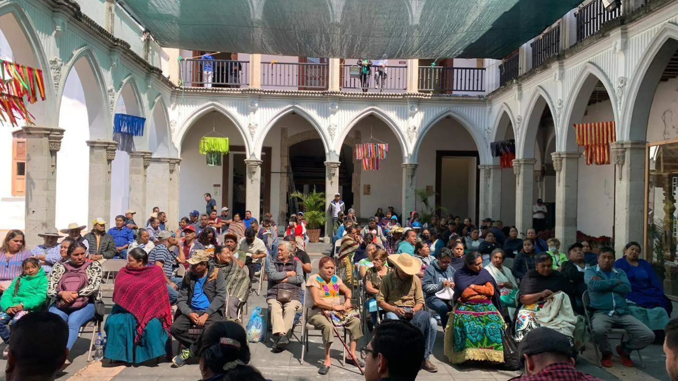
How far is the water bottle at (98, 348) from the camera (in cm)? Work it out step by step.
Opposite edges: (100, 332), (97, 360)
Real size ≈ 30.3 cm
Apparent size = √((100 - 97)² + (360 - 332)²) = 28 px
Focal length ≈ 540 px
Depth = focal length × real size / apparent size = 540 × 30.3 / 28 = 584.4 cm
